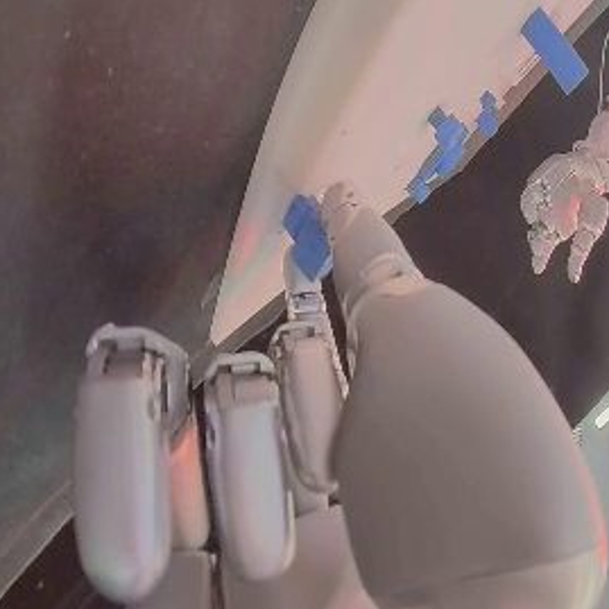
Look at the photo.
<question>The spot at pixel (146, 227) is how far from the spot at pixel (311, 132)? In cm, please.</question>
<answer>4.8 centimeters</answer>
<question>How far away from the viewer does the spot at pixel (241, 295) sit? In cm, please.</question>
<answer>16.7 centimeters</answer>
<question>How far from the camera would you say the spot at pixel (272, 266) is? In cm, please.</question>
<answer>17.3 centimeters</answer>
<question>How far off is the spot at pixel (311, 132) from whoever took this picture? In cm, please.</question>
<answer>7.8 centimeters</answer>
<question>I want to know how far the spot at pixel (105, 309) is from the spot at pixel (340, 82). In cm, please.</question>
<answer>8.3 centimeters</answer>
